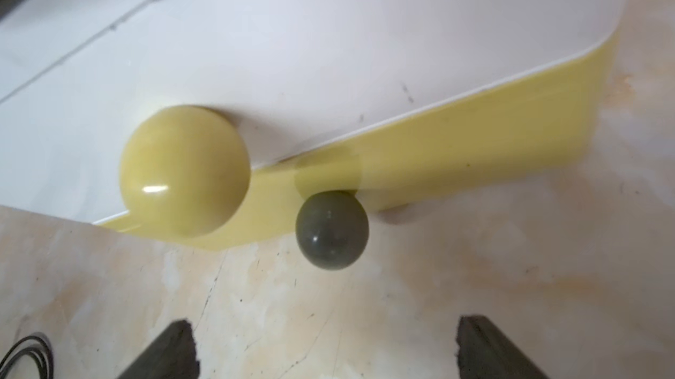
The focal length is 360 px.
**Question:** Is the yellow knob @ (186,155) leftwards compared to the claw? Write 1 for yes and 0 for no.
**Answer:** 1

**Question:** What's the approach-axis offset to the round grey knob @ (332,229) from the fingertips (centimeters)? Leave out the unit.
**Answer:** 4.0

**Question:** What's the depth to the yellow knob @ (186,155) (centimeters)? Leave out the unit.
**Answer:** 7.5

